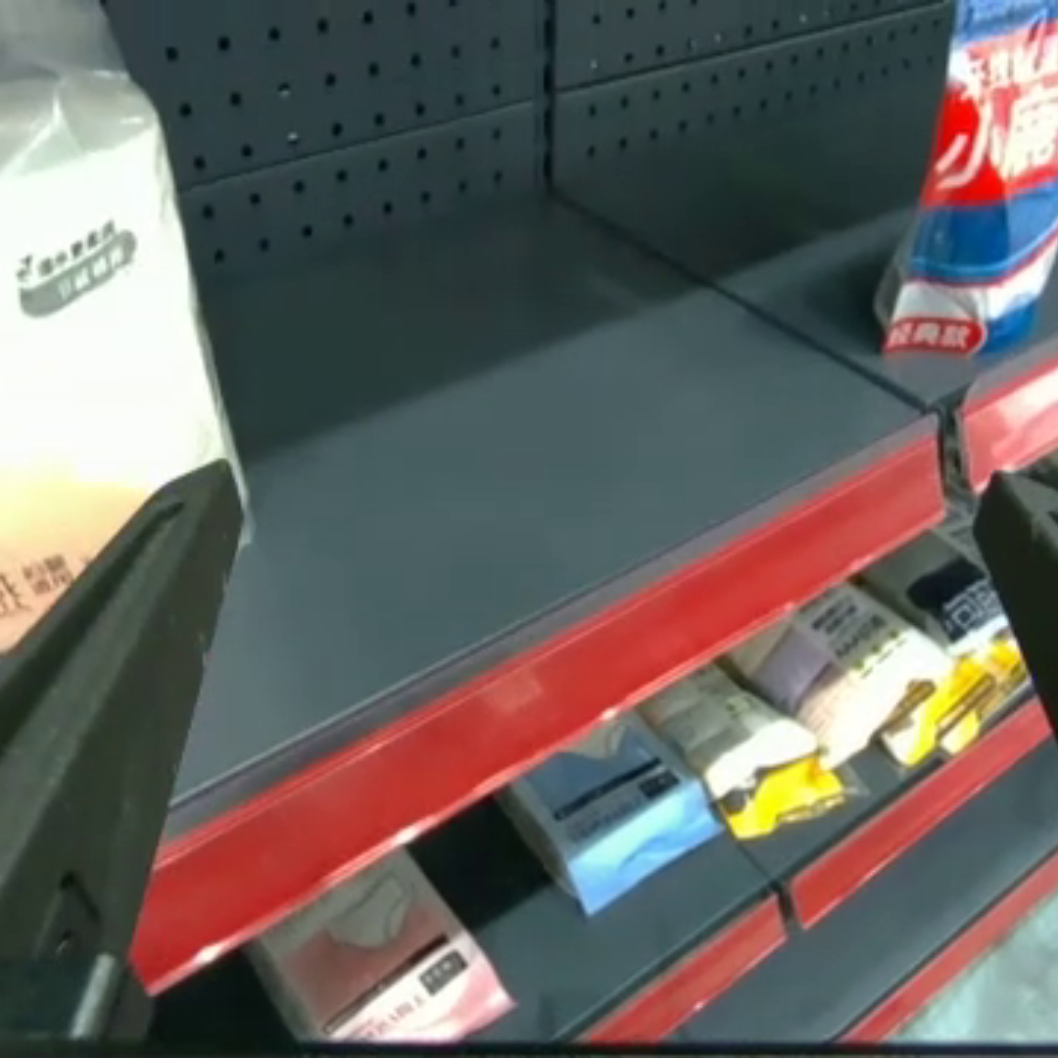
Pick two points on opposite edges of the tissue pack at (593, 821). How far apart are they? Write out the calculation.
Actual size ≈ 12.5 cm
Endpoints: (539, 856), (682, 764)
Size in the image = √((682 - 539)² + (856 - 764)²) = 170 px
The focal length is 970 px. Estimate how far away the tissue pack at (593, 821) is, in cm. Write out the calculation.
Distance = focal length · actual size / size in the image = 970 · 12.5 / 170 = 71.3 cm
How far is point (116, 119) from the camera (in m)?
0.264
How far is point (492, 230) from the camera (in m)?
0.563
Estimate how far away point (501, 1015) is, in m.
0.636
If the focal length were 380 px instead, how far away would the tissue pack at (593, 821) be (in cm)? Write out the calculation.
Distance = focal length · actual size / size in the image = 380 · 12.5 / 170 = 27.9 cm
